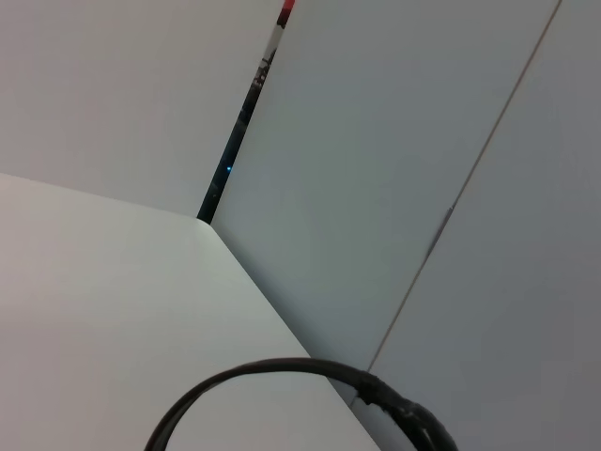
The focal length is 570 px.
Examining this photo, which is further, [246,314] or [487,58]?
[246,314]

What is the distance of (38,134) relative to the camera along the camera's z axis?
66.9 centimetres

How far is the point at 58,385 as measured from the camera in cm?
38.6

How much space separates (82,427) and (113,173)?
0.431m

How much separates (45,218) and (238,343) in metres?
0.254

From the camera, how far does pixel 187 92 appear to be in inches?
28.44

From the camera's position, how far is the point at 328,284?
0.601 meters

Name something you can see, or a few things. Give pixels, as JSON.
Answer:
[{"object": "handle", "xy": [284, 365]}]

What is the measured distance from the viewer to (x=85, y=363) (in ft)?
1.379

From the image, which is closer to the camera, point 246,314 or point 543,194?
point 543,194

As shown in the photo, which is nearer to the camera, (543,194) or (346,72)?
(543,194)

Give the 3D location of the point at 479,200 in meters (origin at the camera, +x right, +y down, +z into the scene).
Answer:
(0.141, -0.021, 0.467)

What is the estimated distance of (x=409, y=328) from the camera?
1.650ft

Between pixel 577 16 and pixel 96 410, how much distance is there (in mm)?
441

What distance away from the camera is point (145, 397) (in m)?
0.413

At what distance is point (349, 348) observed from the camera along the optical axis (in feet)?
1.835

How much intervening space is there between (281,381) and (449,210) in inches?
8.34

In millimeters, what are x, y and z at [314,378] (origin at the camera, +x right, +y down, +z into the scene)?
(7, 144, 543)
